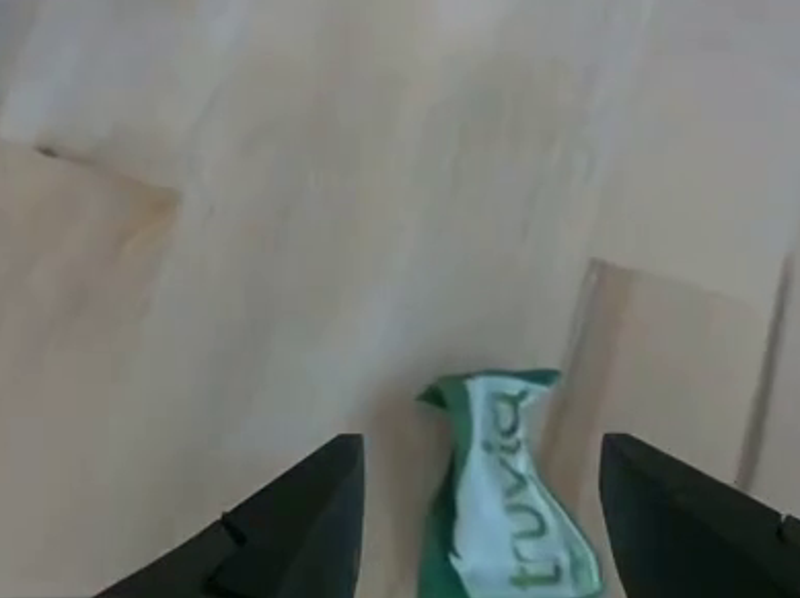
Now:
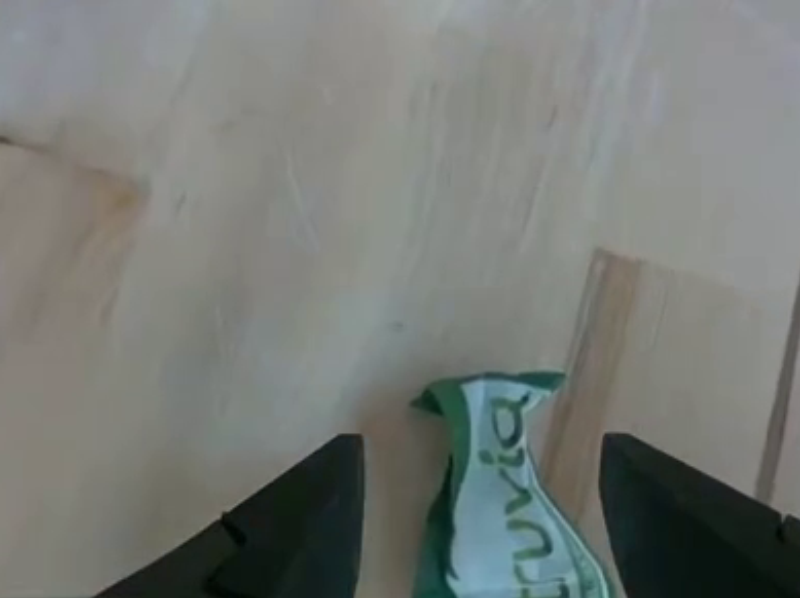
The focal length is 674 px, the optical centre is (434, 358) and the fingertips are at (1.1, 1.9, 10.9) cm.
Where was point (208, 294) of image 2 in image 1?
[235, 297]
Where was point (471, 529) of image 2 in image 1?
[473, 512]
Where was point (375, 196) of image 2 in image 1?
[387, 207]
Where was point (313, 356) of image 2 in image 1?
[330, 354]
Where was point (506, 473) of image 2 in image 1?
[505, 461]
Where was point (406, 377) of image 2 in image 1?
[414, 373]
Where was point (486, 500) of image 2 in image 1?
[487, 485]
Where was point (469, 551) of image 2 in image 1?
[471, 533]
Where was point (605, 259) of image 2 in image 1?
[599, 268]
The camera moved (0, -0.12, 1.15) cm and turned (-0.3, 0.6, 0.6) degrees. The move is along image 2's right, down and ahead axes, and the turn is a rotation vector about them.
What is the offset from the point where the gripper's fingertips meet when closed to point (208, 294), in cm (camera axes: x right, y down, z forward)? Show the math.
In image 1: (235, 297)
Lens distortion: small
With the camera's turn undone = (235, 297) rotated by (0.3, -0.6, -0.6) degrees = (227, 295)
Disparity in x = 227 - 208 = 19 px
Pixels from centre = 227 - 434 = -207 px
Depth = (focal length · move right - pixels from centre · move ahead) / disparity = (674 · 0 - (-207) · 1.15) / 19 = (0 - (-238.05)) / 19 = 238.05 / 19 = 12.5 cm
Right of the camera = (x - centre x) · depth / focal length = (208 - 434) · 12.5 / 674 = -4.2 cm
Down from the camera = (y - centre y) · depth / focal length = (294 - 358) · 12.5 / 674 = -1.2 cm
Offset = (right, down, depth) - fingertips = (-4.2, -1.2, 12.5) - (1.1, 1.9, 10.9) = (-5.3, -3.1, 1.6) cm
Would the fingertips close on that exact spot? no
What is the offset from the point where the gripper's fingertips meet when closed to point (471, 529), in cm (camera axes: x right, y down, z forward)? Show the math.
In image 1: (473, 512)
Lens distortion: small
With the camera's turn undone = (473, 512) rotated by (0.3, -0.6, -0.6) degrees = (467, 508)
Disparity in y = 508 - 529 = -21 px
Pixels from centre = 508 - 358 = 150 px
Depth = (focal length · move down - pixels from centre · move ahead) / disparity = (674 · (-0.12) - 150 · 1.15) / (-21) = (-80.88 - 172.5) / (-21) = -253.38 / (-21) = 12.1 cm
Right of the camera = (x - centre x) · depth / focal length = (471 - 434) · 12.1 / 674 = 0.7 cm
Down from the camera = (y - centre y) · depth / focal length = (529 - 358) · 12.1 / 674 = 3.1 cm
Offset = (right, down, depth) - fingertips = (0.7, 3.1, 12.1) - (1.1, 1.9, 10.9) = (-0.4, 1.2, 1.2) cm
Would the fingertips close on that exact spot? maybe
